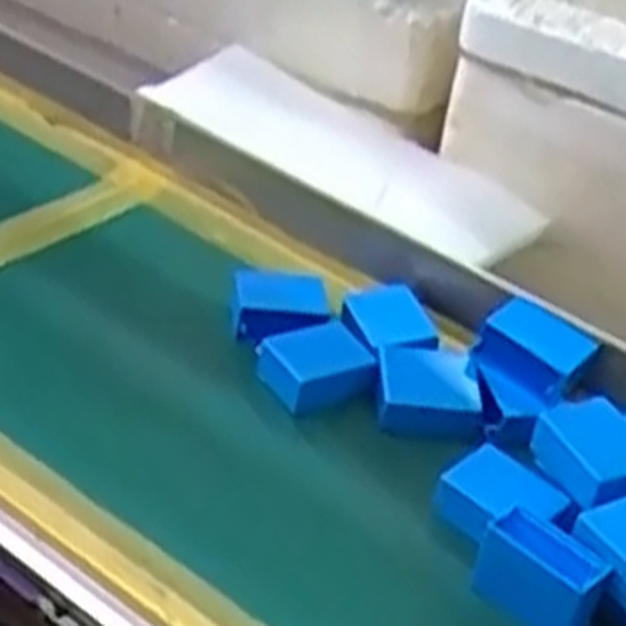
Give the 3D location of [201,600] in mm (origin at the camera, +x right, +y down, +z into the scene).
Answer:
(-34, 87, 407)

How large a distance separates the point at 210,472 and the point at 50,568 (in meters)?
0.09

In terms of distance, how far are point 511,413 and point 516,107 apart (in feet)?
0.64

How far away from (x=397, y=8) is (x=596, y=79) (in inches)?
4.37

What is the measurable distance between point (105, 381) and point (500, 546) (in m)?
0.18

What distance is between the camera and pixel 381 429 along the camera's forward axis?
0.49 meters

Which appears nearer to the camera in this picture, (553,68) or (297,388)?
(297,388)

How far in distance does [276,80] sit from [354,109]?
0.04 m

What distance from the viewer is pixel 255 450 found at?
0.49 metres

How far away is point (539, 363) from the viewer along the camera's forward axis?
1.604ft

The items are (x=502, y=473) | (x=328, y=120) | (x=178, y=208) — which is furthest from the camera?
(x=328, y=120)

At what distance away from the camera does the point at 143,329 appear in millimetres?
532

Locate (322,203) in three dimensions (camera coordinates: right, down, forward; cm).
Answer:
(0.4, -4.8, 58.4)

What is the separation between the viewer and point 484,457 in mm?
462

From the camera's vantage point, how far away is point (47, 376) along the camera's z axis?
0.53m

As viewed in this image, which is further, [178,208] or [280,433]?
[178,208]

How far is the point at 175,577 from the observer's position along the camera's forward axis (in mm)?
411

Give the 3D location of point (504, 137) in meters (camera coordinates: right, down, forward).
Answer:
(0.090, -0.083, 0.636)

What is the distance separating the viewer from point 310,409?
486 mm

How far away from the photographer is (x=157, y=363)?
1.717 feet

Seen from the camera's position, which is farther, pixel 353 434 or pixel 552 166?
pixel 552 166

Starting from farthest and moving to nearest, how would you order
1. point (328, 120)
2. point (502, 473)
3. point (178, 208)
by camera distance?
point (328, 120)
point (178, 208)
point (502, 473)

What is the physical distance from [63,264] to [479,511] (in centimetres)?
21.8
